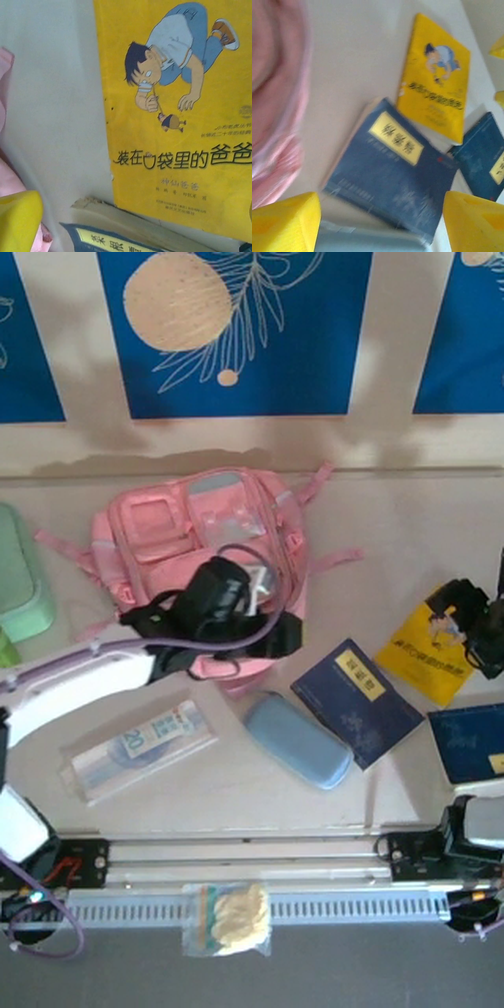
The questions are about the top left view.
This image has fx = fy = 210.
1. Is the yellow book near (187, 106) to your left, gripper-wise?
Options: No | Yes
No
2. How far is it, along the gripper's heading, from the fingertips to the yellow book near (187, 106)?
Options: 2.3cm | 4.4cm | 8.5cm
8.5cm
